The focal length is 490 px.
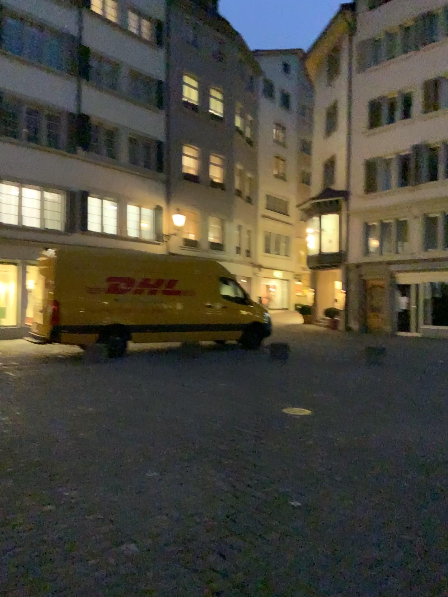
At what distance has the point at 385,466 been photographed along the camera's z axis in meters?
3.86

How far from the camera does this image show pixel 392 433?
474cm

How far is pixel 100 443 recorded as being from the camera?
4430 millimetres

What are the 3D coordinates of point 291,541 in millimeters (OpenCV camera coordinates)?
(375, 1361, 2701)

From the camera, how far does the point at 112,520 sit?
9.64ft

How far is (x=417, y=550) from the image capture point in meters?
2.59

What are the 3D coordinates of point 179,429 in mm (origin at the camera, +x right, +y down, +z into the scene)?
(-431, 1362, 4910)

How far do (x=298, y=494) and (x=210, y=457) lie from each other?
98 cm

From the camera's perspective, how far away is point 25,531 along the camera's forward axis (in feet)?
9.16

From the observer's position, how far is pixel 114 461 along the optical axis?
3959 mm

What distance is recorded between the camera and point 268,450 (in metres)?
4.30

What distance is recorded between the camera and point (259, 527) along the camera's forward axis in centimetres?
286

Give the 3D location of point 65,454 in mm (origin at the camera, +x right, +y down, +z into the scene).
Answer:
(-1313, 1356, 4117)

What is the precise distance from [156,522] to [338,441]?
218 centimetres
